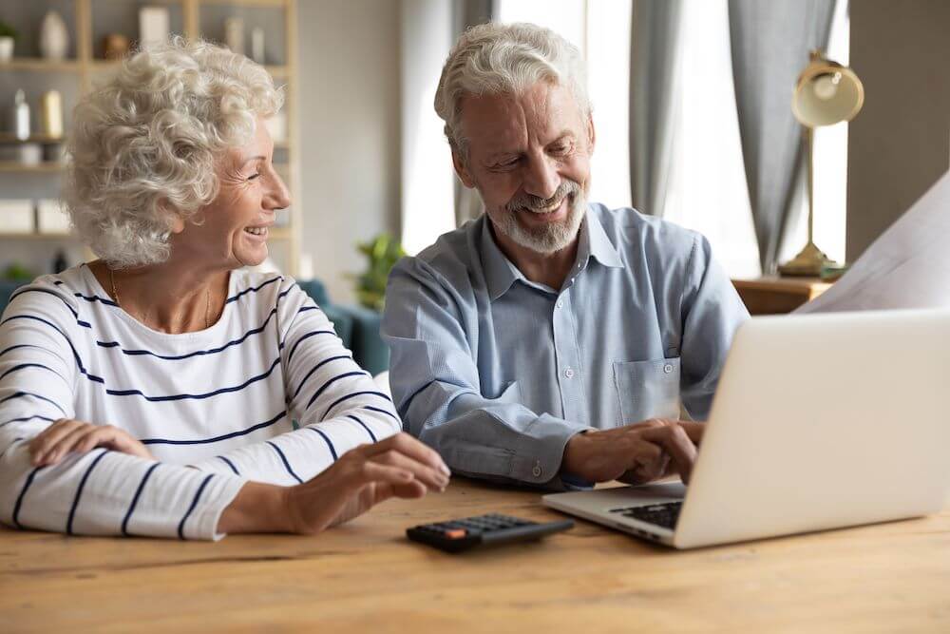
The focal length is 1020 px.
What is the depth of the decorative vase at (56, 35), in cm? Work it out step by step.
Opposite edges: (54, 10), (54, 60)
Real span ~ 33.5 cm
Span in the image = 60 - 10 = 50 px
Distance from the camera = focal length * real span / span in the image = 1020 * 33.5 / 50 = 683.4 cm
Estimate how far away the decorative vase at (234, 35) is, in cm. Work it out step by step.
Opposite edges: (235, 16), (237, 52)
Real span ~ 24.7 cm
Span in the image = sqrt((237 - 235)**2 + (52 - 16)**2) = 36 px
Distance from the camera = focal length * real span / span in the image = 1020 * 24.7 / 36 = 699.8 cm
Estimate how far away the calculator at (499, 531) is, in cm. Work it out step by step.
Opposite edges: (415, 543), (568, 519)
Real span ~ 16.1 cm
Span in the image = sqrt((568 - 415)**2 + (543 - 519)**2) = 155 px
Distance from the camera = focal length * real span / span in the image = 1020 * 16.1 / 155 = 105.9 cm
